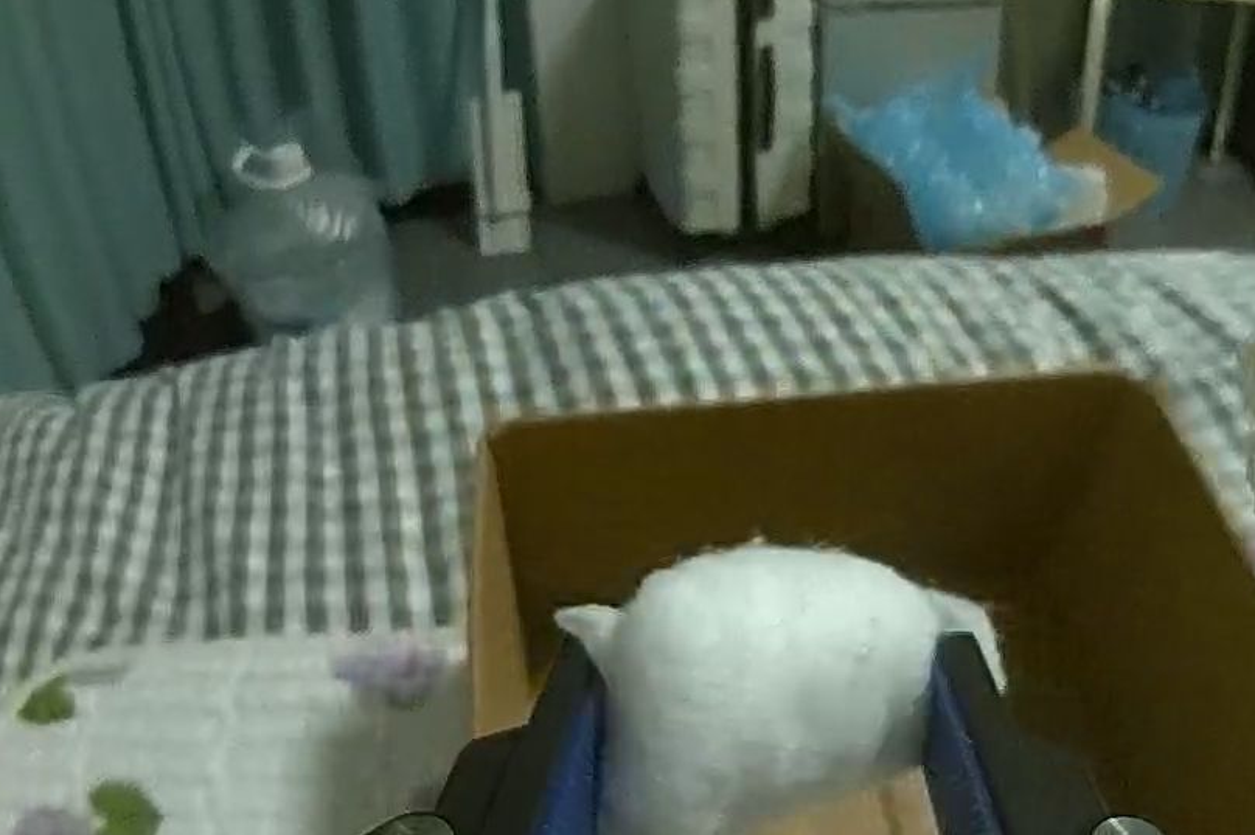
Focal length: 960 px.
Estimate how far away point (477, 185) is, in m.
1.969
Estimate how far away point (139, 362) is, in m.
1.592
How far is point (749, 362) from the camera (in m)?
0.462
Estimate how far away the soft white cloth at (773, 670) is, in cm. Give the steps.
True size ≈ 3.0 cm
Opposite edges: (724, 551), (825, 798)
Size in pixels = √((825 − 724)² + (798 − 551)²) = 267 px
Depth = focal length × true size ÷ size in pixels = 960 × 3.0 ÷ 267 = 10.8 cm
